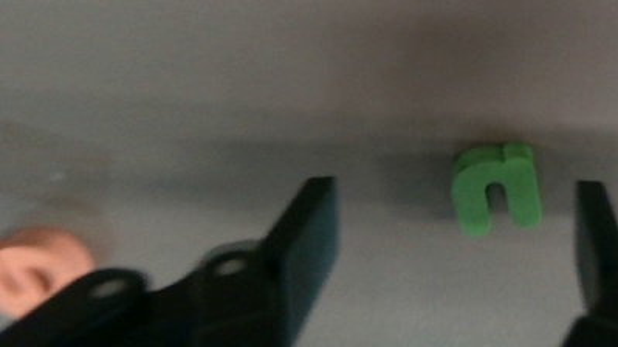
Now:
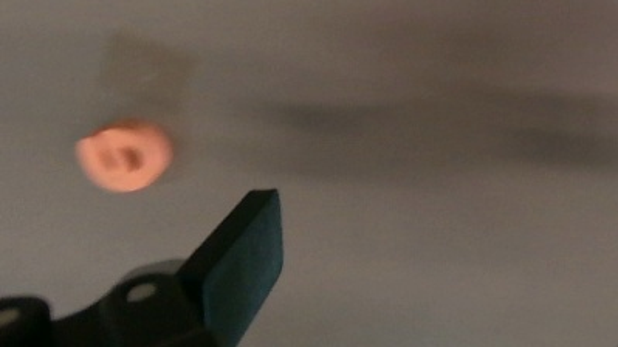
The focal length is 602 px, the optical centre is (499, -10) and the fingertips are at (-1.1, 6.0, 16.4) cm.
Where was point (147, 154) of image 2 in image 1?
[59, 272]
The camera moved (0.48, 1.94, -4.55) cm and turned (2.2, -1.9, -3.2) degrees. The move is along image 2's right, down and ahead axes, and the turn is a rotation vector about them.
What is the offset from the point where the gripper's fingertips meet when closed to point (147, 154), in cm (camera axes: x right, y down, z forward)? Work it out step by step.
Same point in image 1: (59, 272)
Lens distortion: small
Corrected for the turn = (59, 272) rotated by (-2.2, 1.9, 3.2) degrees = (66, 269)
Shift in y = 269 - 154 = 115 px
Pixels from centre = 269 - (-10) = 279 px
Depth = (focal length × move down - pixels from centre × move ahead) / shift = (602 × 1.94 - 279 × (-4.55)) / 115 = (1167.88 - (-1269.45)) / 115 = 2437.33 / 115 = 21.2 cm
Right of the camera ≈ -12.6 cm
Down from the camera ≈ 5.9 cm
From the fingertips = (right, down, depth) - fingertips = (-12.6, 5.9, 21.2) - (-1.1, 6.0, 16.4) = (-11.5, -0.1, 4.8) cm
Between the fingers? no
